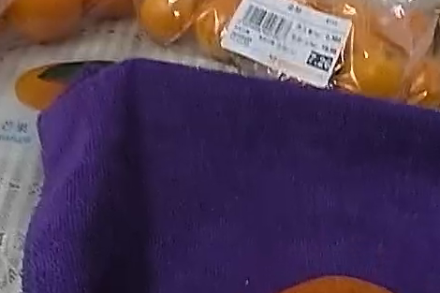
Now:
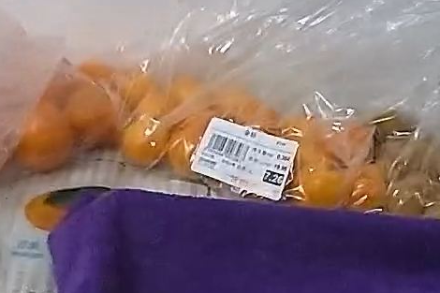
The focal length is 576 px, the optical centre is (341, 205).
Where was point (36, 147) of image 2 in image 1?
[34, 10]
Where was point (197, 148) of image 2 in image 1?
[229, 21]
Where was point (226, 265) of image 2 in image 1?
[259, 159]
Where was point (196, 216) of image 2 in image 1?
[222, 96]
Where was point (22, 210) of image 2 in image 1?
[11, 85]
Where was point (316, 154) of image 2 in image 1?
[372, 38]
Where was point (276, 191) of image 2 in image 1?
[322, 77]
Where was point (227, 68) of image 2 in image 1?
out of view
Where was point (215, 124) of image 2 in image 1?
out of view
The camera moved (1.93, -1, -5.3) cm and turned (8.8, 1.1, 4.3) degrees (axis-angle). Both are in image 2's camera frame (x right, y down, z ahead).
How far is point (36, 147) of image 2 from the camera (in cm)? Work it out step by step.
Match in image 1: (34, 10)
Lens distortion: too large to triangulate
Estimated depth ≈ 29.5 cm
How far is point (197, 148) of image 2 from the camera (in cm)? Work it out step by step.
Match in image 1: (229, 21)
Lens distortion: too large to triangulate
Estimated depth ≈ 33.2 cm
